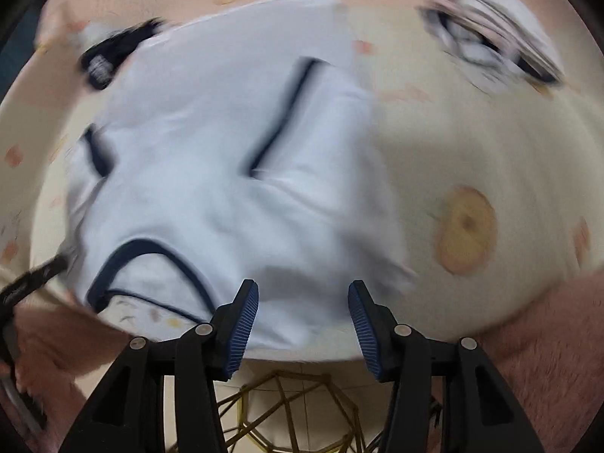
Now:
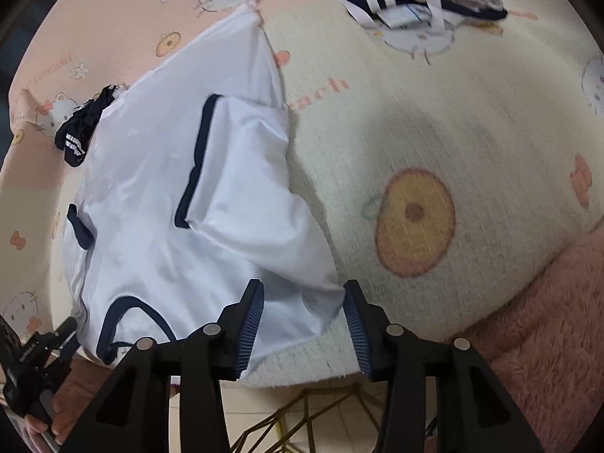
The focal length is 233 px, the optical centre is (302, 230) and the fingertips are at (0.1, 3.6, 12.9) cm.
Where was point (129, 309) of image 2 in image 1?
[143, 255]
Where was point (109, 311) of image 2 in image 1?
[116, 253]
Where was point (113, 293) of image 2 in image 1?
[127, 233]
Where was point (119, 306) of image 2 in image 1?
[132, 249]
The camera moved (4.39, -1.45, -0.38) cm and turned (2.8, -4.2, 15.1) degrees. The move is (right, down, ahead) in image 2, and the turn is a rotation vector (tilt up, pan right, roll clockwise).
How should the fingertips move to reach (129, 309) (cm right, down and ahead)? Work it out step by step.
Same point in image 1: (143, 255)
Lens distortion: too large to triangulate
Depth ≈ 15.3 cm
Right of the camera ≈ -15.0 cm
Down from the camera ≈ 6.9 cm
From the fingertips = (right, down, depth) - fingertips = (-15.0, 6.9, 15.3) - (0.1, 3.6, 12.9) = (-15.1, 3.3, 2.4) cm
If I closed now, would that point be between the fingertips? no
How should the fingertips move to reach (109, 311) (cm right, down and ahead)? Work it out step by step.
Same point in image 1: (116, 253)
Lens distortion: too large to triangulate
Depth ≈ 15.7 cm
Right of the camera ≈ -18.6 cm
Down from the camera ≈ 7.8 cm
From the fingertips = (right, down, depth) - fingertips = (-18.6, 7.8, 15.7) - (0.1, 3.6, 12.9) = (-18.7, 4.2, 2.8) cm
If I closed now, would that point be between the fingertips? no
